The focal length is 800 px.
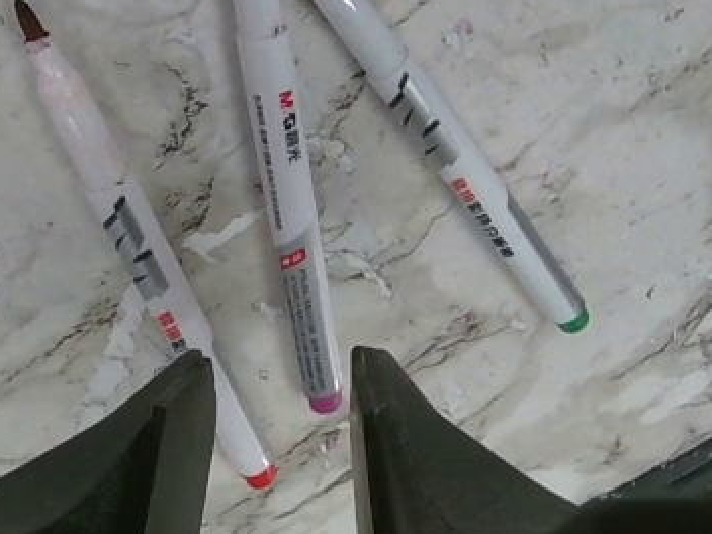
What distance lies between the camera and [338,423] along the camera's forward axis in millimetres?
220

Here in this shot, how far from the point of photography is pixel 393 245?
7.49 inches

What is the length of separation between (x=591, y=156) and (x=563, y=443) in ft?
0.357

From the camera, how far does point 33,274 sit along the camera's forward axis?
16.1cm

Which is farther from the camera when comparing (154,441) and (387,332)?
(387,332)

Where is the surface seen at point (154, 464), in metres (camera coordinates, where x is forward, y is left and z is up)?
(0.093, 0.024, -0.023)

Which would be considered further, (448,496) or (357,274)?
(357,274)

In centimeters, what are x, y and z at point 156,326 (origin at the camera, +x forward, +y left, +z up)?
(18.0, 4.6, -1.4)

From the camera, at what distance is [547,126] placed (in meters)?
0.186

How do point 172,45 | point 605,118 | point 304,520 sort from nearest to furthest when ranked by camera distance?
point 172,45 < point 605,118 < point 304,520

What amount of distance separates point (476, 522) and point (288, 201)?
0.099 meters

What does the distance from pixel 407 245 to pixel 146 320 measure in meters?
0.064

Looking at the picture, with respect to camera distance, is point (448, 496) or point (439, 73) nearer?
point (448, 496)

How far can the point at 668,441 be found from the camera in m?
0.284

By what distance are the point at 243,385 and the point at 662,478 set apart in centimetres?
18.1

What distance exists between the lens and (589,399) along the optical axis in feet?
0.830

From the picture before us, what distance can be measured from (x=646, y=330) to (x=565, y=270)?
4.6 cm

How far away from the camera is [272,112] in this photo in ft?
0.488

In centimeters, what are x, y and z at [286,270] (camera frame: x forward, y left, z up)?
(17.2, 1.5, -0.1)

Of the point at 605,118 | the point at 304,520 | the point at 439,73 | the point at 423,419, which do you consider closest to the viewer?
the point at 423,419

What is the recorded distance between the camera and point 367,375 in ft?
0.411

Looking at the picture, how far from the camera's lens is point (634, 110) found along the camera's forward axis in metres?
0.192
